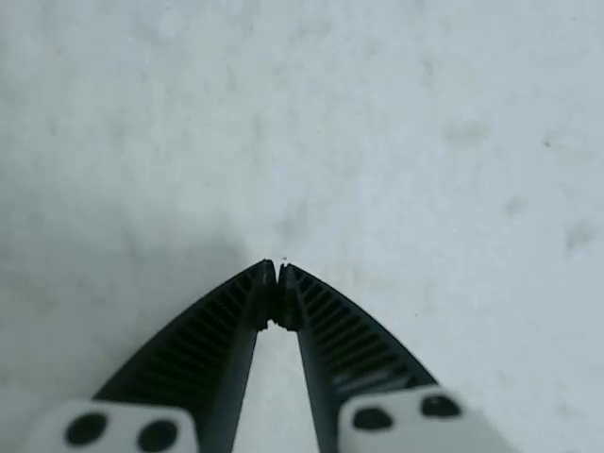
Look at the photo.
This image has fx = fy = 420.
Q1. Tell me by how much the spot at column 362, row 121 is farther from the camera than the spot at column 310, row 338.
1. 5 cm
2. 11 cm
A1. 1

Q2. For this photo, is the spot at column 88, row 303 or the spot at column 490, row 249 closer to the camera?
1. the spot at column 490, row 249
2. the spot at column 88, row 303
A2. 2

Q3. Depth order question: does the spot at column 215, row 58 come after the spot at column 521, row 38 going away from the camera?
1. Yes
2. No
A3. 2

